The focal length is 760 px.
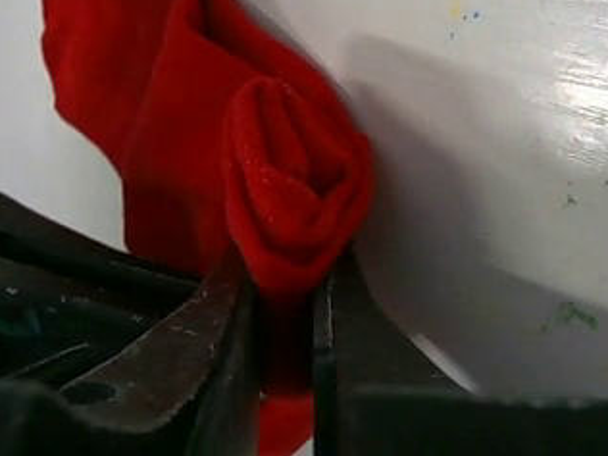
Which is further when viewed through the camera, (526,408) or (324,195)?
(324,195)

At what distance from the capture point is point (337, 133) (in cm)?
13.9

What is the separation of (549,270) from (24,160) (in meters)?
0.286

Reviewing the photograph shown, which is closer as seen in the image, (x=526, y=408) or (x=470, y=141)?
(x=526, y=408)

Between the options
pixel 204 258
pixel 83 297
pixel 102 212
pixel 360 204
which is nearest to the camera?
pixel 360 204

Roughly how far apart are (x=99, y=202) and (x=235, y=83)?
0.455 ft

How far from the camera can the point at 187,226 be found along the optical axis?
18.1 centimetres

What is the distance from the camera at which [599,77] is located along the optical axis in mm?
99

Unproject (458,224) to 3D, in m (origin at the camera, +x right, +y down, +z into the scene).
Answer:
(0.026, -0.001, 0.128)

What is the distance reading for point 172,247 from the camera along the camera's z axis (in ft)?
0.620

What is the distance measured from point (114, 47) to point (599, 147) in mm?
142

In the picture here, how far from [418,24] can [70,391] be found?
0.260 ft

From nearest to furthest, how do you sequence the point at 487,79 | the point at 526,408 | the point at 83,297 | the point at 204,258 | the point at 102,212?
the point at 526,408 < the point at 487,79 < the point at 83,297 < the point at 204,258 < the point at 102,212

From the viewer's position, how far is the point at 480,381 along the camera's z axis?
13.6 cm

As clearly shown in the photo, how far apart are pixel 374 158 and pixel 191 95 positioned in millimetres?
44

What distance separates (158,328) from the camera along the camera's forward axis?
3.88 inches

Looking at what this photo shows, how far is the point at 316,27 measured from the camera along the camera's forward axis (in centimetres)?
14.5

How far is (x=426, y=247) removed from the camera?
0.451 ft

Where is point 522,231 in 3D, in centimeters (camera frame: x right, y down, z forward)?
(3.4, 0.0, 11.7)

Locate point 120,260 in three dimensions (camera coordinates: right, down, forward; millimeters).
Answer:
(-39, 7, 165)

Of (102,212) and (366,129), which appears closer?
(366,129)

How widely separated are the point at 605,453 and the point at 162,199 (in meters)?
0.157

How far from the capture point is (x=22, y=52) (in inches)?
12.03
